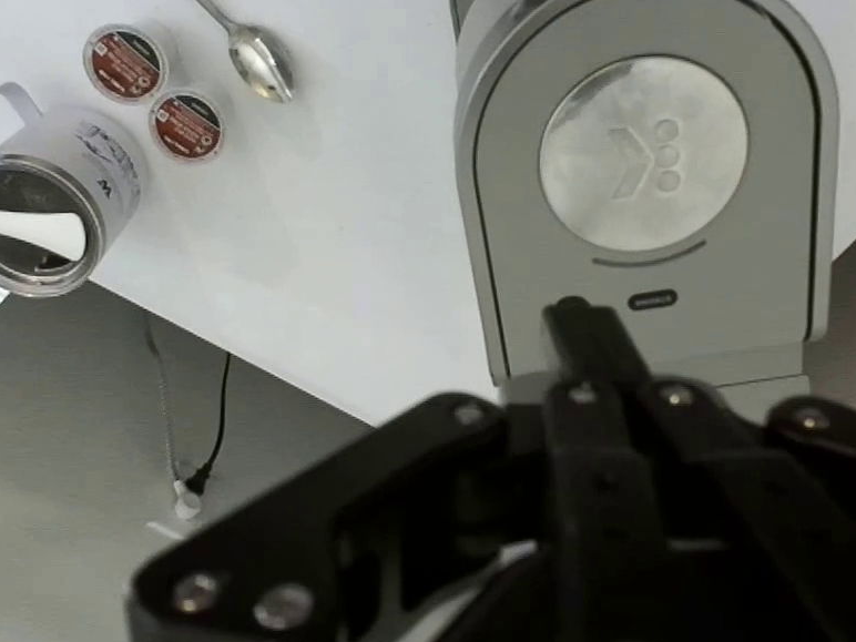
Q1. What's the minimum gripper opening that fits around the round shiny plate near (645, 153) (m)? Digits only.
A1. 0.062

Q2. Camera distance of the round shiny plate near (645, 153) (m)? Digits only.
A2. 0.243

